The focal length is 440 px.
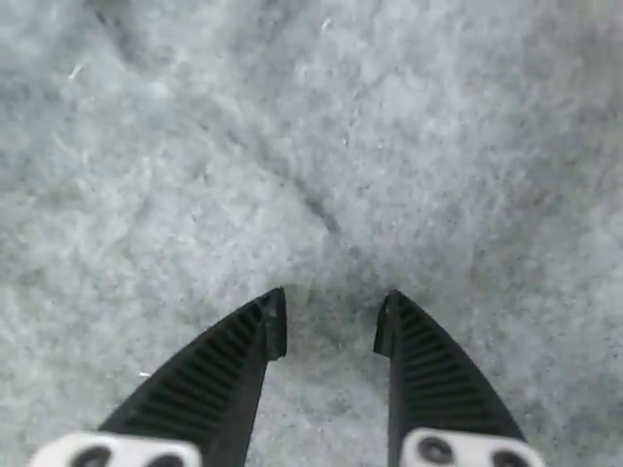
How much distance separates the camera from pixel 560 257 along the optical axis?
0.423 feet

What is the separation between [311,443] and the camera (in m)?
0.13

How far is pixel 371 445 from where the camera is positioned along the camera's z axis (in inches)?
5.35

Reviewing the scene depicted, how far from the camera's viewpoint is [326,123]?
0.379 feet

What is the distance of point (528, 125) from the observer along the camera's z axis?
120 millimetres

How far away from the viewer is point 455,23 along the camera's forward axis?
11.2 centimetres

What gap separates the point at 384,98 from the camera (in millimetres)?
115

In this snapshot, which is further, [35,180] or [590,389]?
[590,389]

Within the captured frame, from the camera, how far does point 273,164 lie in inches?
4.58

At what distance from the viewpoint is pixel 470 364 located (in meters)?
0.10

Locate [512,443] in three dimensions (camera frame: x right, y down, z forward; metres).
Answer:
(0.033, 0.036, 0.077)

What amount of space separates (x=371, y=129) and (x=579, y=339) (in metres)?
0.09

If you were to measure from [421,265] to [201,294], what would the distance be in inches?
2.48

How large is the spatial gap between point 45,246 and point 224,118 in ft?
0.19

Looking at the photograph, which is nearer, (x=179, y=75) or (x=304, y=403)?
(x=179, y=75)

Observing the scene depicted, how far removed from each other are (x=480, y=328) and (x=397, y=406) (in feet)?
0.18

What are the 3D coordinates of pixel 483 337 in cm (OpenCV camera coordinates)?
(4.9, 3.1, 13.2)

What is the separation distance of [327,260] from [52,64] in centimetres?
8.5

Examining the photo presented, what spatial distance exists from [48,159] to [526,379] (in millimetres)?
149

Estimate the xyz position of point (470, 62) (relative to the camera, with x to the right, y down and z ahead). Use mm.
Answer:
(39, -45, 115)
